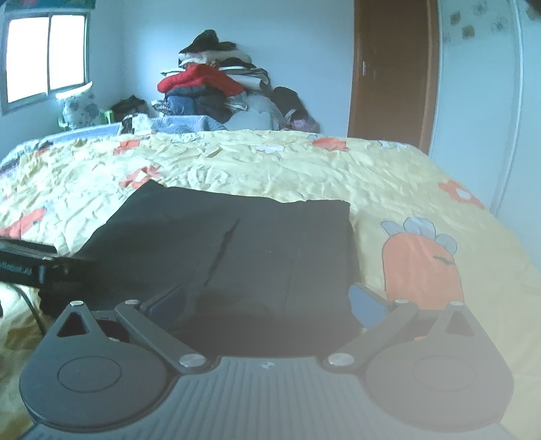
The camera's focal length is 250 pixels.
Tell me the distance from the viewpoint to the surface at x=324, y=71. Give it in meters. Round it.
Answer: Around 2.1 metres
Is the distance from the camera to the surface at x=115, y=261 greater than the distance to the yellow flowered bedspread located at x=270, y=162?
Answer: Nope
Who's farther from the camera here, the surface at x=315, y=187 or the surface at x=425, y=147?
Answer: The surface at x=425, y=147
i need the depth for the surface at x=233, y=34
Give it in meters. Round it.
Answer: Around 2.0 metres
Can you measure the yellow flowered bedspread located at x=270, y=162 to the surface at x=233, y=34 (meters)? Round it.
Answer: Around 2.4 metres
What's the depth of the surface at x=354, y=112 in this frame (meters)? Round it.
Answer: Around 2.2 metres
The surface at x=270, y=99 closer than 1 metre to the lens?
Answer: Nope
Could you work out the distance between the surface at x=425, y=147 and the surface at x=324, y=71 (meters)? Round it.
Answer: Around 1.4 metres
